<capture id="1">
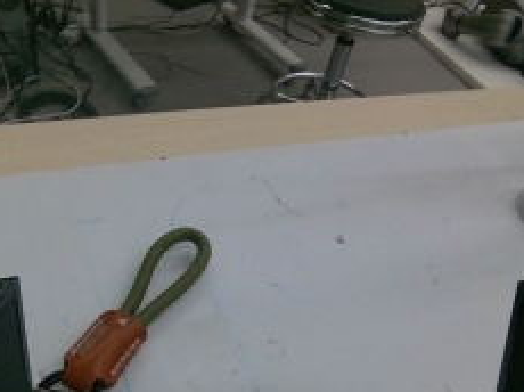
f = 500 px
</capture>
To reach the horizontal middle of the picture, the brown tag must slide right.
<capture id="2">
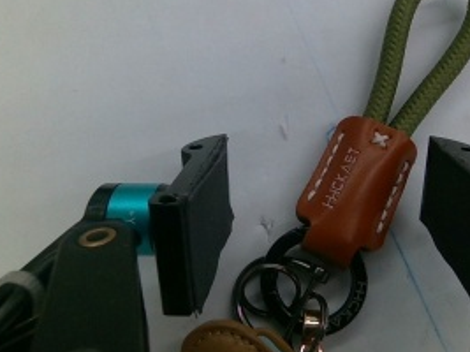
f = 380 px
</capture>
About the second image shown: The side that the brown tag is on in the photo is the right.
